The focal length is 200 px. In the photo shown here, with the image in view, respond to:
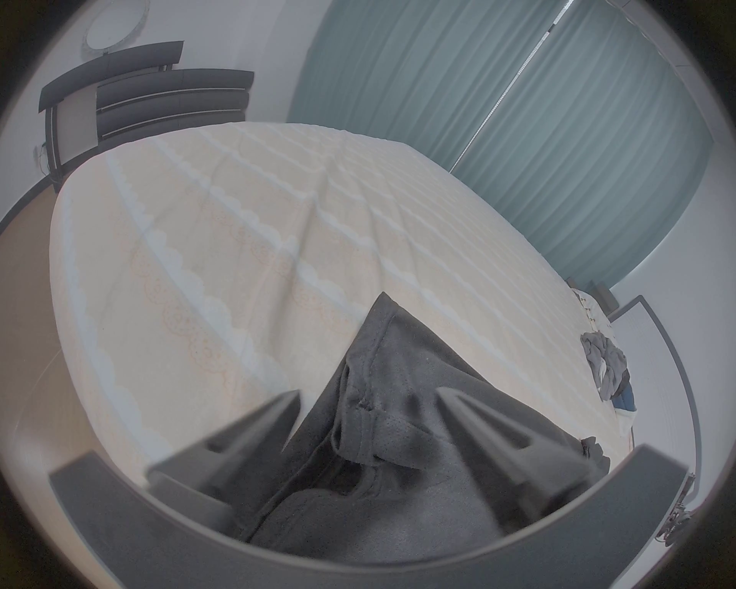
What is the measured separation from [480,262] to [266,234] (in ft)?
1.107

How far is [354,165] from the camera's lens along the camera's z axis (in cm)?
34.7

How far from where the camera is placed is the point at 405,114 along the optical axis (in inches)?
44.99

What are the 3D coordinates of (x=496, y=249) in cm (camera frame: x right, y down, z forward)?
(32.9, -11.6, 44.2)

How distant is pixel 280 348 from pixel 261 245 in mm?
88

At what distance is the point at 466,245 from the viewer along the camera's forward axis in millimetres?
343

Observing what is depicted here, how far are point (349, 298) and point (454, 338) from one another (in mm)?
110

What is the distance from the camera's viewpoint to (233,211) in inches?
6.07

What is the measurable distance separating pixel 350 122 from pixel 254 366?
6.340 ft

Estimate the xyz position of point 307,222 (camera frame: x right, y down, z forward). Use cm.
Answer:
(-5.7, -7.0, 18.2)

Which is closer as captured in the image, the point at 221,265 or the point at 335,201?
the point at 221,265

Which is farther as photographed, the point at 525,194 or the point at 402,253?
the point at 525,194

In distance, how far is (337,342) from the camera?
0.132 m

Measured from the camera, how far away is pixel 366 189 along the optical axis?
0.957ft

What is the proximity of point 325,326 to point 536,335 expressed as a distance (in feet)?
1.176

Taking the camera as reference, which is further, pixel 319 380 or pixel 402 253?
pixel 402 253

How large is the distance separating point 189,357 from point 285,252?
10.0cm

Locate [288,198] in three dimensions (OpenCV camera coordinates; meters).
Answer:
(-0.086, -0.105, 0.197)

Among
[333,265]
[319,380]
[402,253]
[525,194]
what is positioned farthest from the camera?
[525,194]

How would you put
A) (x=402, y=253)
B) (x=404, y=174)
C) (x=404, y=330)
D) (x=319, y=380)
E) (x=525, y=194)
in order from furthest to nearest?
1. (x=525, y=194)
2. (x=404, y=174)
3. (x=402, y=253)
4. (x=404, y=330)
5. (x=319, y=380)

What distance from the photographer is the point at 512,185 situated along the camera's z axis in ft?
3.621

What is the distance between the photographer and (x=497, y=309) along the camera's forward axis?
0.259 m

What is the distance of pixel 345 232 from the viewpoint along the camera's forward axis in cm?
20.2
